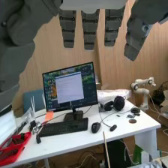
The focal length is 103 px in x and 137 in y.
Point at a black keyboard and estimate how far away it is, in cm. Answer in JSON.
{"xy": [64, 127], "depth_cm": 90.9}
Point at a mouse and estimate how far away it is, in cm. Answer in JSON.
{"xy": [96, 127], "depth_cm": 79.1}
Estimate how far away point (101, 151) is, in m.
1.68
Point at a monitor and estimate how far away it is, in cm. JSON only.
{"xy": [70, 88], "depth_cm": 106.0}
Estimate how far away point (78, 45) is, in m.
2.79
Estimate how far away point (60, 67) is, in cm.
281.6
